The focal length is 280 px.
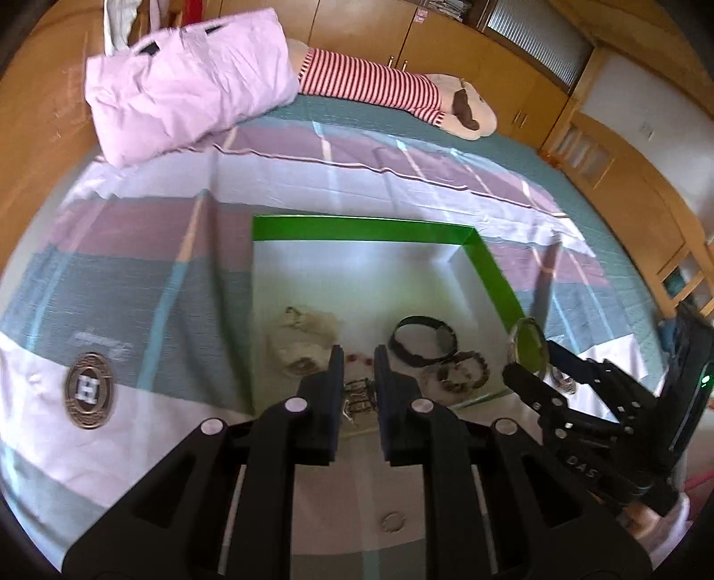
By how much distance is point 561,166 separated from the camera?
116.6cm

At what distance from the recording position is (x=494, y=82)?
3.091 feet

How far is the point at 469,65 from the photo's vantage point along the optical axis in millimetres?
876

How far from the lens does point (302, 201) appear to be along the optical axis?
387 millimetres

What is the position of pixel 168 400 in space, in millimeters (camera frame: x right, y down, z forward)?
(-167, 103, 185)

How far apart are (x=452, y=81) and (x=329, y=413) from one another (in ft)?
3.792

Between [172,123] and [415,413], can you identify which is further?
[172,123]

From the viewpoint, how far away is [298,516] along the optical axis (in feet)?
0.522

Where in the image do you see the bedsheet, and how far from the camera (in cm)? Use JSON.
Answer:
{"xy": [134, 289], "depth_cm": 23.3}

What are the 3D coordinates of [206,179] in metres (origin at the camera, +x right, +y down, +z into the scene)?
(-0.232, -0.162, 0.358)

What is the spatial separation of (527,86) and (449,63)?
49.1 centimetres

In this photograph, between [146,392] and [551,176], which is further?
[551,176]

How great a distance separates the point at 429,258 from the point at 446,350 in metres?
0.135

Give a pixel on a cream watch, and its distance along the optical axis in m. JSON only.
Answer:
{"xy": [304, 339], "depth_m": 0.232}

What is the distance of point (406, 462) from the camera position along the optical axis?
0.066 meters

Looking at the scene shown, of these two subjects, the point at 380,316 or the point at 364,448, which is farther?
the point at 380,316

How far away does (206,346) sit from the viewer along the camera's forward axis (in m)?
0.227

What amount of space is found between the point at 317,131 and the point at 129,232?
17.66 inches

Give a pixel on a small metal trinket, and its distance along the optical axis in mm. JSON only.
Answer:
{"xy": [357, 399], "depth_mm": 118}

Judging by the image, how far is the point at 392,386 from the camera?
0.090 meters
